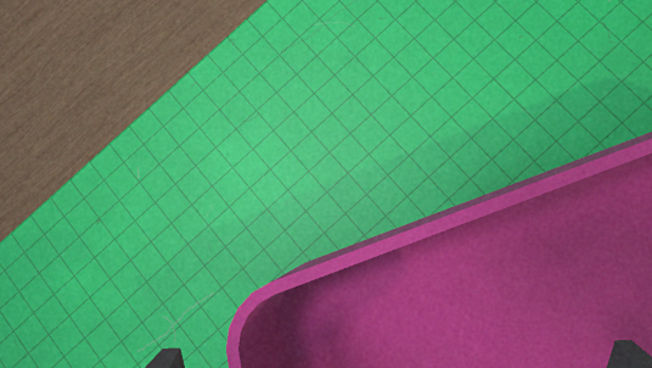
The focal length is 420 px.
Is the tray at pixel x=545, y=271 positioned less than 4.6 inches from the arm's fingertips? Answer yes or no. yes
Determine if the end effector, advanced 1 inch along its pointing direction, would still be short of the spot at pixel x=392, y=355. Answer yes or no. yes
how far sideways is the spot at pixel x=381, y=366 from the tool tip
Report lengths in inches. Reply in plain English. With respect to the gripper tips, the lateral displacement of the spot at pixel x=381, y=366 is 0.1 inches to the left.
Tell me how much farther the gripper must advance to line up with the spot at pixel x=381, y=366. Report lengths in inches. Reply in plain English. Projected onto the approach axis, the distance from the fingertips to the spot at pixel x=381, y=366 comes to 1.8 inches.
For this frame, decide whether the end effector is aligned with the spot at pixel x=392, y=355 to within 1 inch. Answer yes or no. no
